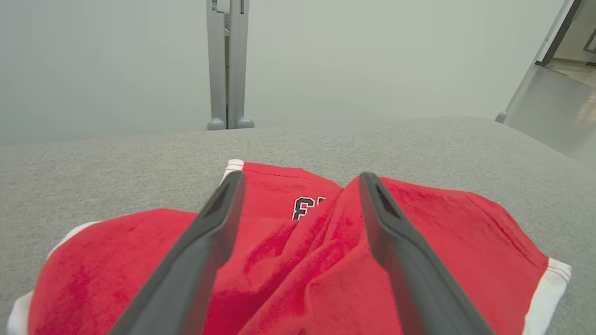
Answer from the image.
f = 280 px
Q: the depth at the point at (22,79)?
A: approx. 0.478 m
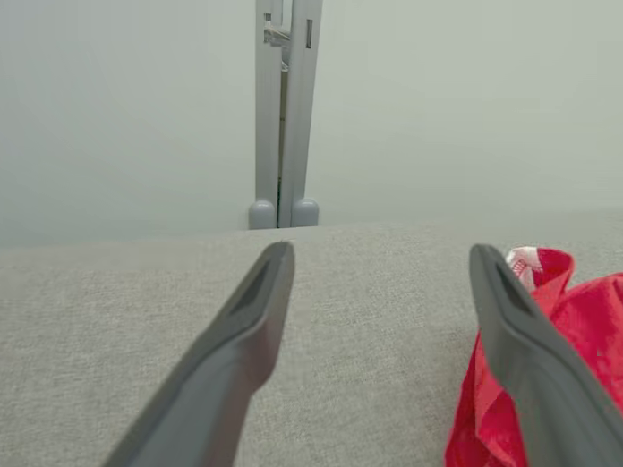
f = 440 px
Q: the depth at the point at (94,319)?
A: approx. 0.278 m
